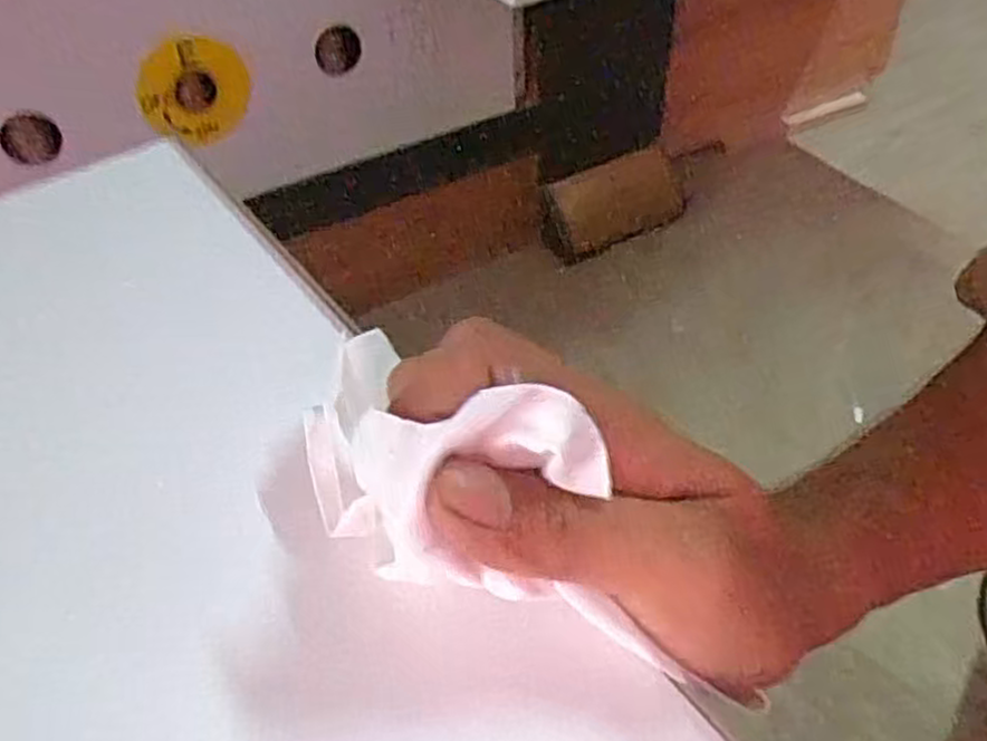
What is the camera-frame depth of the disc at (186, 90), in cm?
78.1
